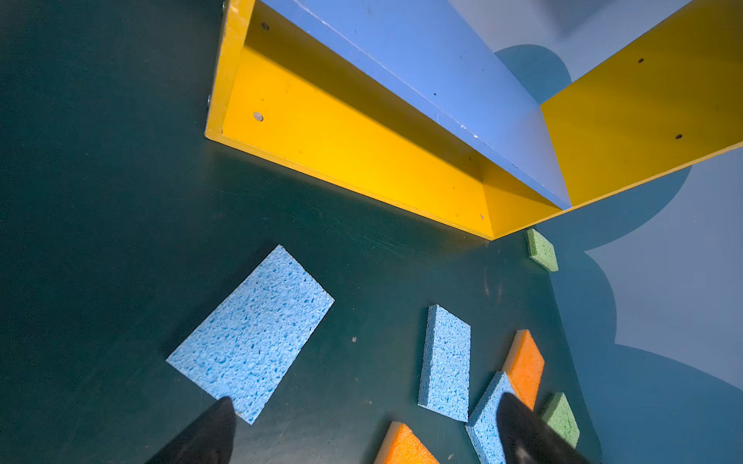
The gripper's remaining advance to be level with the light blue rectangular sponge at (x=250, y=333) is 4 inches.
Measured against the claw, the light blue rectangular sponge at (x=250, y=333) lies left.
